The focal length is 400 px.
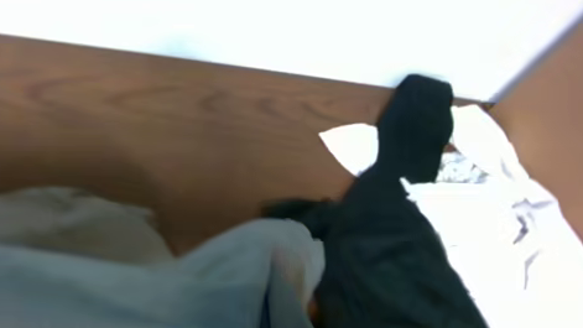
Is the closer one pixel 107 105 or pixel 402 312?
pixel 402 312

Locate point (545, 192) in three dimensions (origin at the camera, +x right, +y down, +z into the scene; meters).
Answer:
(0.386, 0.042, 0.648)

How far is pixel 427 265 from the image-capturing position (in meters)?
0.495

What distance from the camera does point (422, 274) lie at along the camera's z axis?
0.486m

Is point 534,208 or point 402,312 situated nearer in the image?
point 402,312

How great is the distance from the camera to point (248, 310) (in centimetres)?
7.0

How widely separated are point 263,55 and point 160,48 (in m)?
0.164

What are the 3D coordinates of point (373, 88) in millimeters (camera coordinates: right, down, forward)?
(147, -139, 744)

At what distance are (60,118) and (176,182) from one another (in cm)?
18.2

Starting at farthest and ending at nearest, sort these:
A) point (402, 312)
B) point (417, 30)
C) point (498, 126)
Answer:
point (498, 126)
point (417, 30)
point (402, 312)

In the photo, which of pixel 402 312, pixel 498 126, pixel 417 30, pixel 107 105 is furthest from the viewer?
pixel 498 126

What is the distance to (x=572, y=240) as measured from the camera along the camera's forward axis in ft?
1.945

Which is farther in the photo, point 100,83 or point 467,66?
point 467,66

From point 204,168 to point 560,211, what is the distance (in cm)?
52.8

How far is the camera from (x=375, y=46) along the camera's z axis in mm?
660

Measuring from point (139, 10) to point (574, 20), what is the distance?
0.668 m

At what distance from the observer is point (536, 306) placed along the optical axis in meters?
0.523

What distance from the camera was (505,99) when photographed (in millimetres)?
769

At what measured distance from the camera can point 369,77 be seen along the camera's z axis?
722 mm

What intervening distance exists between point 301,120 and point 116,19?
0.316m

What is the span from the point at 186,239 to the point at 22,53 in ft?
1.216

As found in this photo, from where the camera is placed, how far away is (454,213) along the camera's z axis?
579mm

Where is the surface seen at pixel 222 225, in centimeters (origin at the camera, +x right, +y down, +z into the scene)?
(-8.9, 7.8, 50.8)
